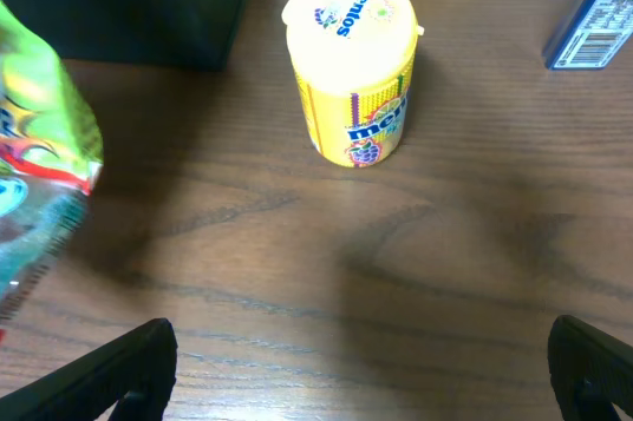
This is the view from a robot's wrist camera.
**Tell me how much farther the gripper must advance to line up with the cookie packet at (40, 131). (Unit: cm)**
About 7.2 cm along the axis.

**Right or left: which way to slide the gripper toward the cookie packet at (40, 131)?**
That's left.

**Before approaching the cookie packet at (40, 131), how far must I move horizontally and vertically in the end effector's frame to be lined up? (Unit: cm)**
Move the gripper 12.1 cm to the left and 3.7 cm up.

